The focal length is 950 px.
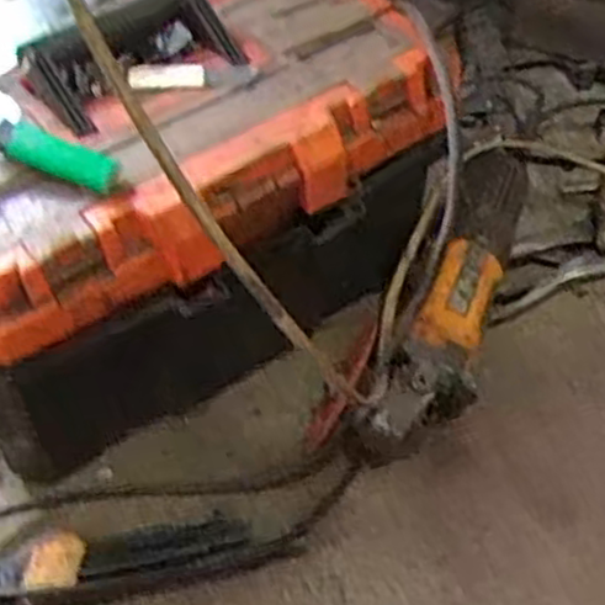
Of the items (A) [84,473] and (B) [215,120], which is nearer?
(B) [215,120]

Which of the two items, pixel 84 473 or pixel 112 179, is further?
pixel 84 473

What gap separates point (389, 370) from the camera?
2.048ft

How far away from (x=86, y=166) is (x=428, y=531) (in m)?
0.321

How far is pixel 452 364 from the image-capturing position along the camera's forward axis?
64.3 centimetres

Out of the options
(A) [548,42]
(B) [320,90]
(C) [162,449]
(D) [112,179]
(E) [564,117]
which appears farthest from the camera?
(A) [548,42]

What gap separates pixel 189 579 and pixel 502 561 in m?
0.200

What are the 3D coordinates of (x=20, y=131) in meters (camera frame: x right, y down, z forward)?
(-0.162, -0.098, 0.534)

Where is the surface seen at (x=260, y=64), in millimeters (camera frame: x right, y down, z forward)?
(-27, -155, 613)

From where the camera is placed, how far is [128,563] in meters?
0.607

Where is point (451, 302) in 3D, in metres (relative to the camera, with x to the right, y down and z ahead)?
(0.104, 0.000, 0.674)

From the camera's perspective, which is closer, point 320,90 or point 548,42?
point 320,90

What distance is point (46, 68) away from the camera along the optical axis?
23.14 inches

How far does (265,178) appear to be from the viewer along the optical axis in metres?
0.562

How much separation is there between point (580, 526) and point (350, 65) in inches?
13.30

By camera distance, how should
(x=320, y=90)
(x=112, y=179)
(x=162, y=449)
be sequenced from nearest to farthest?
1. (x=112, y=179)
2. (x=320, y=90)
3. (x=162, y=449)

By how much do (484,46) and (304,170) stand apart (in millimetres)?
505

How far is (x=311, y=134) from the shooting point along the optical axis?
0.570 metres

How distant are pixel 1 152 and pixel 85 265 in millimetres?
90

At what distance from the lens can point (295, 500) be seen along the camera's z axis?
642 millimetres

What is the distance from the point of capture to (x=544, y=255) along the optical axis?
776 millimetres

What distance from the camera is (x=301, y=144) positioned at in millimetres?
567

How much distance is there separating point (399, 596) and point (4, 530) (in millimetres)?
259
